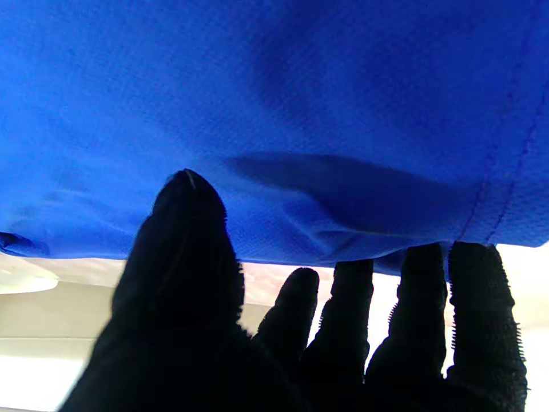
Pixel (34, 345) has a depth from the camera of 42.2 centimeters.
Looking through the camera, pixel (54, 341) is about 41.8 centimeters away.
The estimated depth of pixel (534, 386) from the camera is 25.3 centimeters.
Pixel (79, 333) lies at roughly 41.2 centimeters from the camera.
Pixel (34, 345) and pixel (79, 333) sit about 6.5 centimeters from each other.
